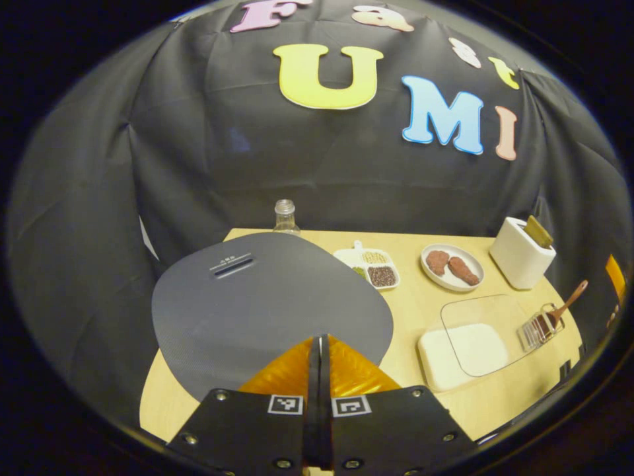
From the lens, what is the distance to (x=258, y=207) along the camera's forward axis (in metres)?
0.773

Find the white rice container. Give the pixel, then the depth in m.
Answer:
(465,347), 0.317 m

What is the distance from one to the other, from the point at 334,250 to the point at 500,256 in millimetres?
654

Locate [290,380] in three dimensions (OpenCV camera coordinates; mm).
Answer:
(-14, 84, 86)

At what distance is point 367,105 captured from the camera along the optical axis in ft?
1.886

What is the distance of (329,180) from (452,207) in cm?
58.9

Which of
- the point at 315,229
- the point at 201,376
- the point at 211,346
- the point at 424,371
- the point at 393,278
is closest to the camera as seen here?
the point at 201,376

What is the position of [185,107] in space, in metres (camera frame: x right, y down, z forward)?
(-0.460, -0.521, 0.493)

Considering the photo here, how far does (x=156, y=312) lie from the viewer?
170 millimetres

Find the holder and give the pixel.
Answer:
[541, 325]

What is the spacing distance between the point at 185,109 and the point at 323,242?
76.9 cm

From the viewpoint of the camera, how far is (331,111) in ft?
1.923

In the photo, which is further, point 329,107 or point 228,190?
point 228,190

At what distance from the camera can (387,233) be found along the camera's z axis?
2.762 ft

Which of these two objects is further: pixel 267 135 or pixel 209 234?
pixel 209 234

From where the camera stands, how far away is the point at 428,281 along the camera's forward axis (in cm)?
55.6

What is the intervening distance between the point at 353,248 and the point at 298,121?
20.86 inches

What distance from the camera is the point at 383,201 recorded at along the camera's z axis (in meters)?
0.800

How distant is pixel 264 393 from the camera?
73 millimetres
